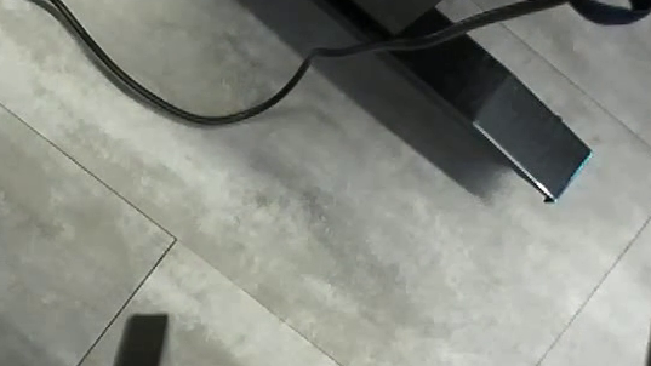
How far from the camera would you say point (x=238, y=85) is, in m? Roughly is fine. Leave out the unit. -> 1.10
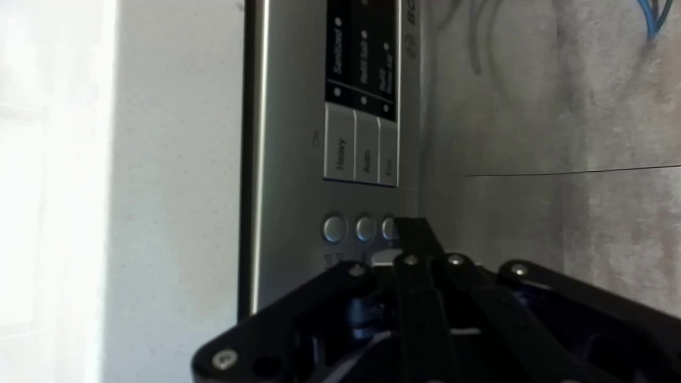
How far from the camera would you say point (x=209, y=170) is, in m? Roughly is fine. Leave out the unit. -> 0.11
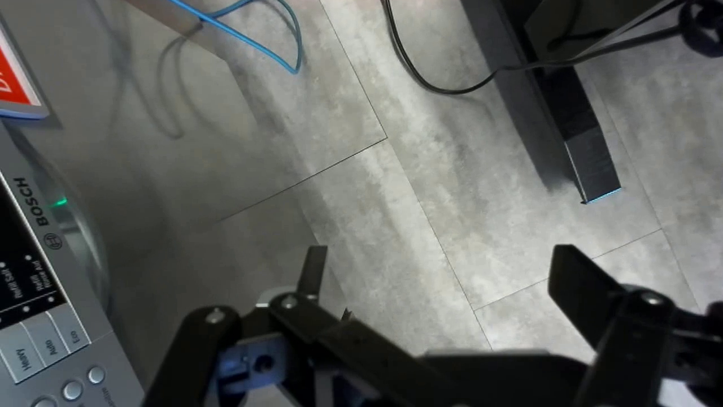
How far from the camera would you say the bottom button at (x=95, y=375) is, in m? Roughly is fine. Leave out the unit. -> 0.25
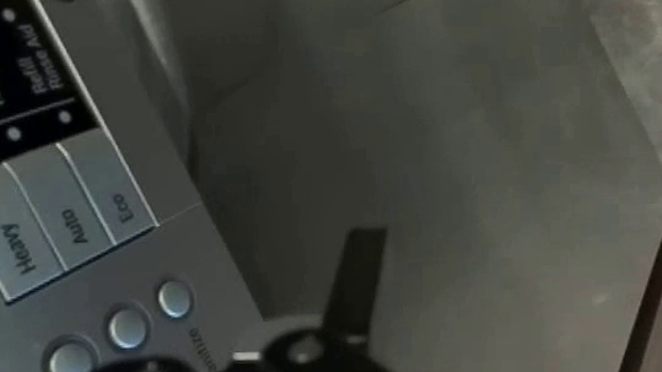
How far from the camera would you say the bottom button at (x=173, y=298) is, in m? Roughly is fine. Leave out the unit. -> 0.24
